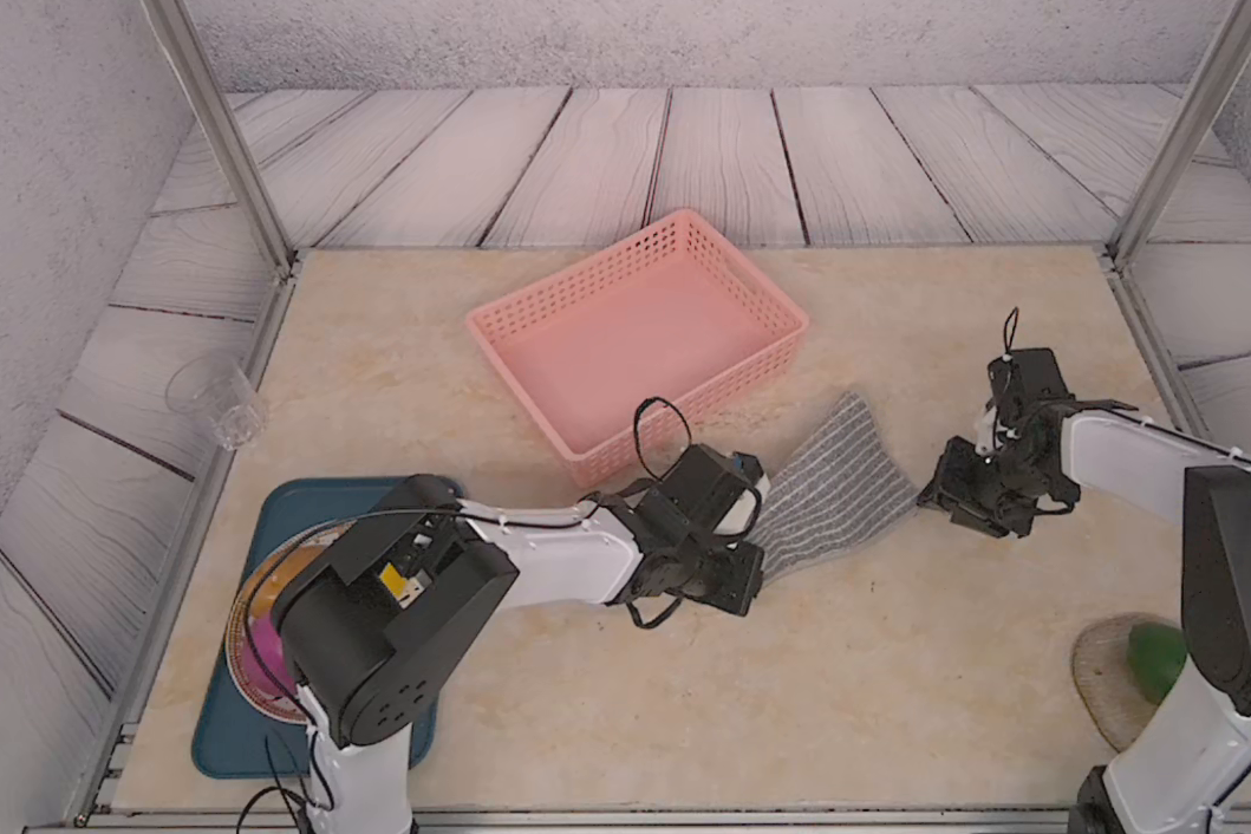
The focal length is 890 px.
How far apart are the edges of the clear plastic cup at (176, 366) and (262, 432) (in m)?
0.12
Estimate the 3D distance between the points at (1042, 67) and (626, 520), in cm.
75.6
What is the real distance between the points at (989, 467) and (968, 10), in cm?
51.4
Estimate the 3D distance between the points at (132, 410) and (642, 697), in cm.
60.6
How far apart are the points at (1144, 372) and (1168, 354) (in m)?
0.10
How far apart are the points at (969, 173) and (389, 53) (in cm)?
74.9
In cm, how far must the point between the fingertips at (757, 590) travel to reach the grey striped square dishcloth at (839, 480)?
14.1
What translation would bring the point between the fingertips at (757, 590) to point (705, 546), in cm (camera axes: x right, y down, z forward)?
-6.0, -7.3, -10.9
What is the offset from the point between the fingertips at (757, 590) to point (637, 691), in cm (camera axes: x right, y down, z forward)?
-12.2, 7.9, -5.9
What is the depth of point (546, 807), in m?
0.80
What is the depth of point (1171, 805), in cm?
59.7
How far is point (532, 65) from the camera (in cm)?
105.8
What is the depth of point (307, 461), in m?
1.03
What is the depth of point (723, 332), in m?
1.14
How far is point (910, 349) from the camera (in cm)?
113.5
